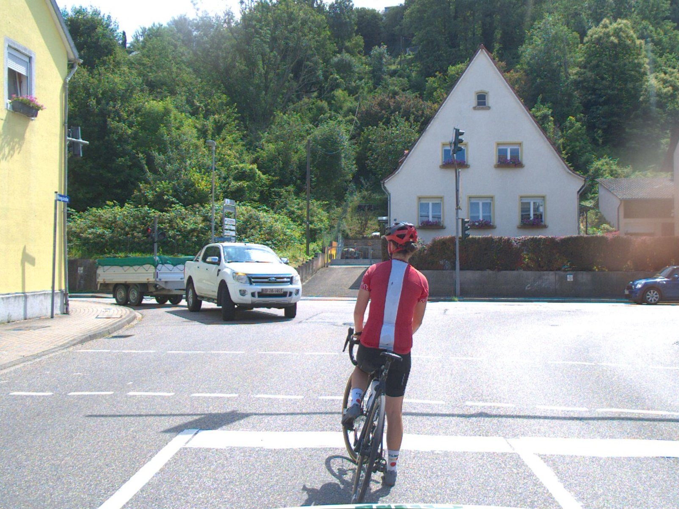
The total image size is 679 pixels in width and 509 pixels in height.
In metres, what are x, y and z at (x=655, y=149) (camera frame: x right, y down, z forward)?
(32.33, -10.23, 68.71)

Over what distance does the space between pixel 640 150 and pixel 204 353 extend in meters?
67.6

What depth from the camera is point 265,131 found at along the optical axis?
2622 inches

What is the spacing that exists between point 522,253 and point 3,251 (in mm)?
20795

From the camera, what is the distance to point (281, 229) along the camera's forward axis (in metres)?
38.0

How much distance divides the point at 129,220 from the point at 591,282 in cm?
2184

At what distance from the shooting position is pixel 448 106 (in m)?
34.8

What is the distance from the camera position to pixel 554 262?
2876 centimetres

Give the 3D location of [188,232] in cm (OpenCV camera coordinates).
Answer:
(-724, -101, 3327)

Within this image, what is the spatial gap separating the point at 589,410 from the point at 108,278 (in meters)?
18.7

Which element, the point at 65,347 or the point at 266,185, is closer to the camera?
the point at 65,347

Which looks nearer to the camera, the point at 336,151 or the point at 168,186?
the point at 168,186

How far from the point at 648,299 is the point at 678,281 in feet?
4.20

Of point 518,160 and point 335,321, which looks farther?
point 518,160

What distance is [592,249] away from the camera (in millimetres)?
28518

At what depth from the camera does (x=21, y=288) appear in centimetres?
1539

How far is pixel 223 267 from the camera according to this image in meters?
17.0

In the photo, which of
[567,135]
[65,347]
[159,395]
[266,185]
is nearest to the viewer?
[159,395]

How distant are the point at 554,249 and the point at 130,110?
27135 mm

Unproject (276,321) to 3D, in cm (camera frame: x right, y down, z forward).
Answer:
(-145, 147, 1588)

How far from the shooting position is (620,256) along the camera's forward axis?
28433 millimetres

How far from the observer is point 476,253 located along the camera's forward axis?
95.8 ft

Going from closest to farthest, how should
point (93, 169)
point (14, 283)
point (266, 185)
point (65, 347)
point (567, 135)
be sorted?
point (65, 347), point (14, 283), point (93, 169), point (266, 185), point (567, 135)
